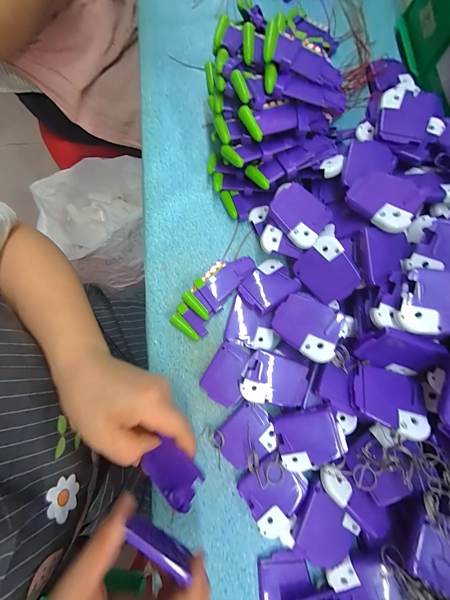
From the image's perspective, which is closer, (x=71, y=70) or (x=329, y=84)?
(x=329, y=84)

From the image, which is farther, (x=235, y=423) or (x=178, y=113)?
(x=178, y=113)

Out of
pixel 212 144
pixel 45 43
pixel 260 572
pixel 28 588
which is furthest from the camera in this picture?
pixel 45 43

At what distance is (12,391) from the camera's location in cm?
18.8

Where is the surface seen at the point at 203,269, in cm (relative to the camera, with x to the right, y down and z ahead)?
(-2.6, -3.7, 29.0)

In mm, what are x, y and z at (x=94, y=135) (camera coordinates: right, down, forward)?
(-303, -383, 556)

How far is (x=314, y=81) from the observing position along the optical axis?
247 millimetres

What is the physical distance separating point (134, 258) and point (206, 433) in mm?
568

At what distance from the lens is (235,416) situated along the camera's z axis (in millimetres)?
249

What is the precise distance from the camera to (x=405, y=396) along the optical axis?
213 millimetres

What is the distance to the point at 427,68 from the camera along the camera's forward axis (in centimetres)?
31.5

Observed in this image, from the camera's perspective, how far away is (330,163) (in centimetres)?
25.8

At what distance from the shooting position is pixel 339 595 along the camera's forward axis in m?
0.21

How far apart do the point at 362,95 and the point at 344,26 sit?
137 mm

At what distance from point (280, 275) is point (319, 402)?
13.7 cm

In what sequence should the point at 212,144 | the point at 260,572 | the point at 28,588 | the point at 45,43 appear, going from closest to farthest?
the point at 28,588 < the point at 260,572 < the point at 212,144 < the point at 45,43

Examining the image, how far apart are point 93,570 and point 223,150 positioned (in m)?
0.38

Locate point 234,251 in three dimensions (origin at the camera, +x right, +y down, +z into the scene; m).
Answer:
(0.012, -0.059, 0.293)

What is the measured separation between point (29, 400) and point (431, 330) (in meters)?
0.33

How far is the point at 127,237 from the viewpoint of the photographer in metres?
0.64

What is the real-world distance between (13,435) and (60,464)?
6.0 centimetres

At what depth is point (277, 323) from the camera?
24.0cm
